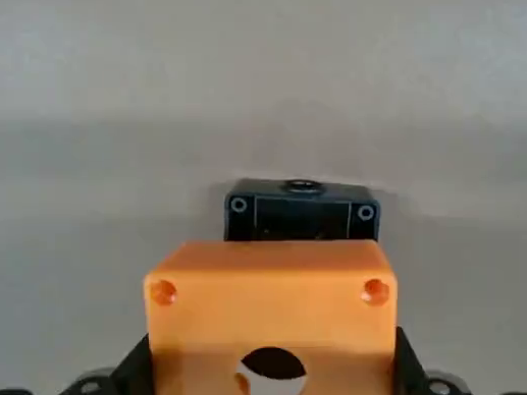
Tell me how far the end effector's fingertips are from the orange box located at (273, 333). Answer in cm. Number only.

3.9

